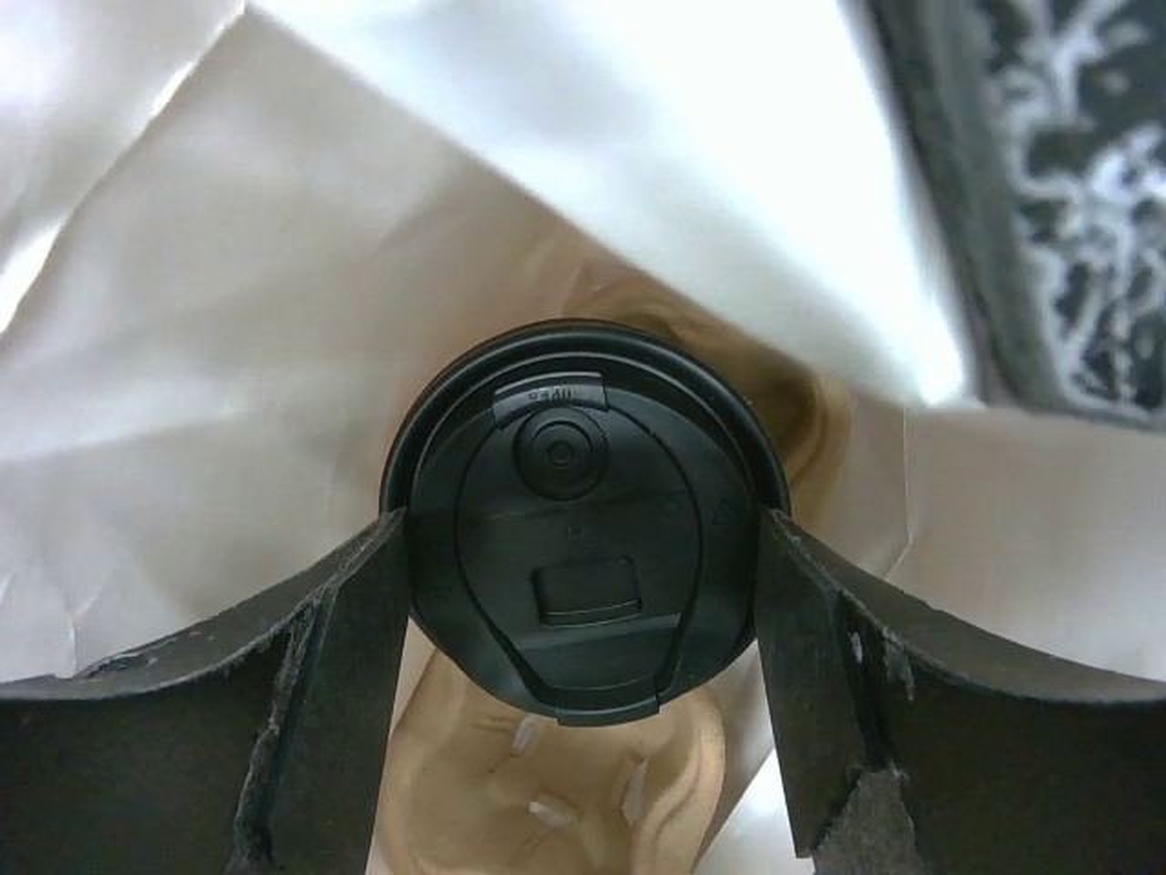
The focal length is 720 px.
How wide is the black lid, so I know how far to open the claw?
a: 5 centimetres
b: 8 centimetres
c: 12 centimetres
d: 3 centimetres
b
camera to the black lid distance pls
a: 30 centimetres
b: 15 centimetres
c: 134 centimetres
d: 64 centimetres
b
